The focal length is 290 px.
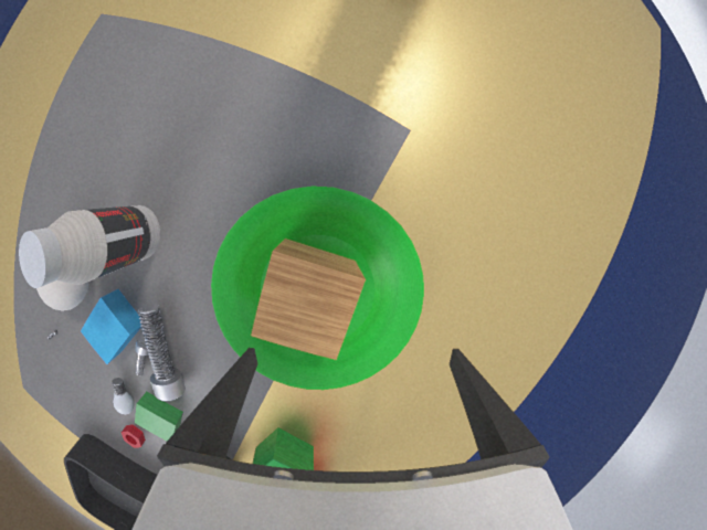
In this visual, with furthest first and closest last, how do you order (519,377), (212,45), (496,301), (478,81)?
(519,377) → (496,301) → (478,81) → (212,45)

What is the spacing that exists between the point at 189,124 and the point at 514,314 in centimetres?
32.8

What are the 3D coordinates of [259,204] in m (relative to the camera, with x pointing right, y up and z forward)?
(-0.062, 0.040, 0.181)

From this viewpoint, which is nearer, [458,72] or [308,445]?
[458,72]

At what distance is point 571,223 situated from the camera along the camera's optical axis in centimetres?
23.3

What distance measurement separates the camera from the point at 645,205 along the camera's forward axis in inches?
51.06

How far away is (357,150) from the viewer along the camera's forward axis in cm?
20.0

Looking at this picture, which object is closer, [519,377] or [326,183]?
[326,183]

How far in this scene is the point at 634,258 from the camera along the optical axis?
53.86 inches

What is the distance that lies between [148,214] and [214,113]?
0.306ft

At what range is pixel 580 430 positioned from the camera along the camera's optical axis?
1.69 m

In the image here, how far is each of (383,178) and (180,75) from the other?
18.9 centimetres

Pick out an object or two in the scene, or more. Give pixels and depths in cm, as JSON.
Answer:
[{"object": "bottle", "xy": [88, 244], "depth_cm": 11.4}, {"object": "block", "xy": [112, 326], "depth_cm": 18.0}, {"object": "cube", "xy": [307, 299], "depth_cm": 15.9}, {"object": "bolt", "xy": [159, 356], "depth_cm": 19.5}, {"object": "plate", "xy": [339, 235], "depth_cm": 20.7}]

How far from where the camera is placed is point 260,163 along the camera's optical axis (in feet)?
0.64

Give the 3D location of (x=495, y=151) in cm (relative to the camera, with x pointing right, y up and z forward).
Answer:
(11.9, 9.5, 21.1)

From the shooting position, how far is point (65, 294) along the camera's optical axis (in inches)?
5.98

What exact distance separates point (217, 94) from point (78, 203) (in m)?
0.17

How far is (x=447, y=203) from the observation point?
0.708 ft
